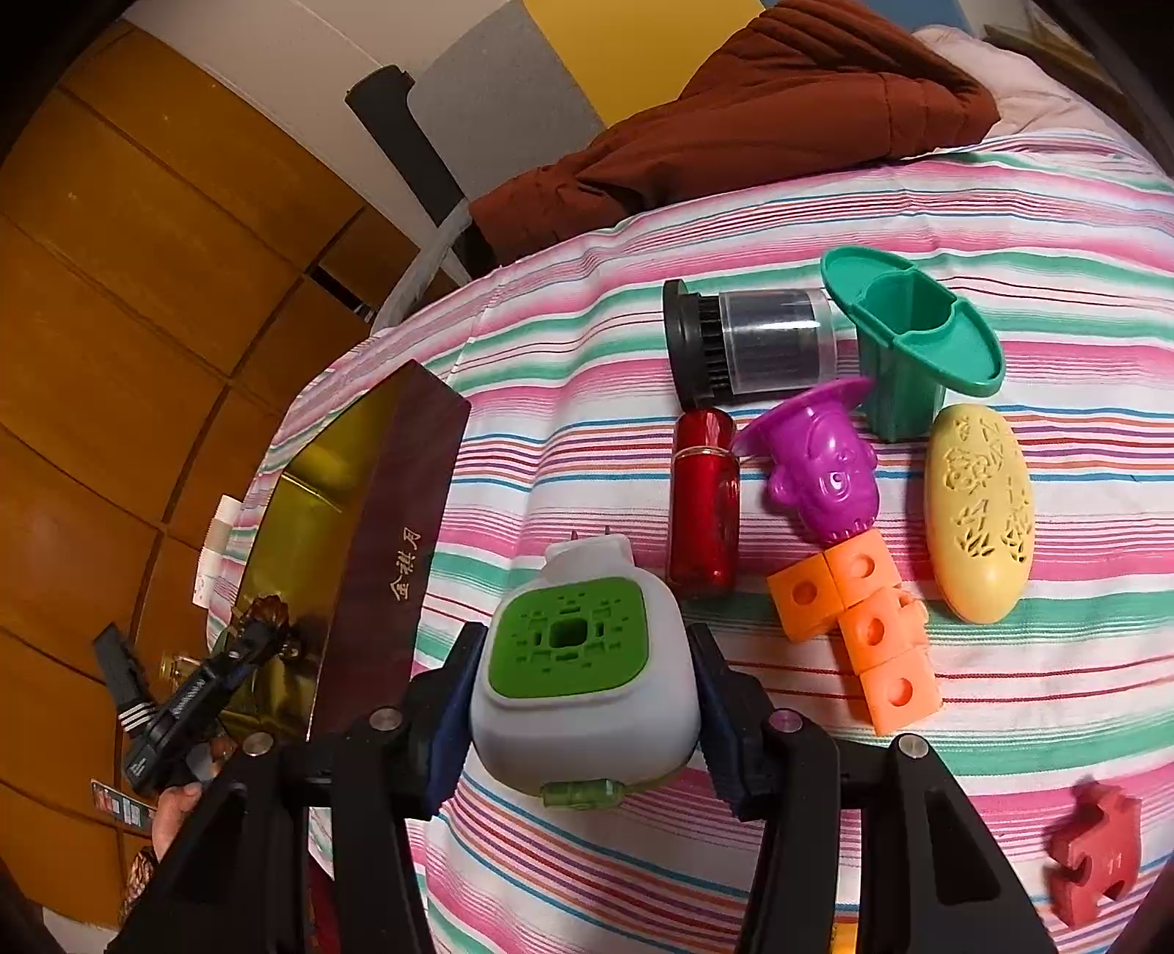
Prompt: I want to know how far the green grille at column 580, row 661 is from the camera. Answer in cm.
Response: The depth is 8.8 centimeters.

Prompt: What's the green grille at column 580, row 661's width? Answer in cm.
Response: My estimate is 3.5 centimeters.

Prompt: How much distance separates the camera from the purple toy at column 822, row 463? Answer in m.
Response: The camera is 0.122 meters from the purple toy at column 822, row 463.

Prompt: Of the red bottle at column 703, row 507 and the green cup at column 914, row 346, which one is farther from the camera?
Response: The red bottle is more distant.

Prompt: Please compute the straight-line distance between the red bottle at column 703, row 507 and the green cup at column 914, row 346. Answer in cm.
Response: Around 8.7 centimeters, point to point.

